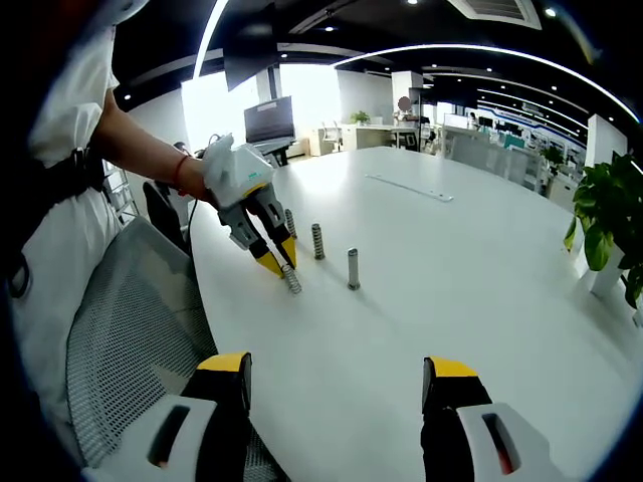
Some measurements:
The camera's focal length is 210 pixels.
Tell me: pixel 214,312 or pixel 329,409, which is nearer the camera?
Pixel 329,409.
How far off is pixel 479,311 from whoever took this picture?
0.222 m.
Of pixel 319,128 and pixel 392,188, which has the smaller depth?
Pixel 392,188.
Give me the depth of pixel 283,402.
0.166 m.
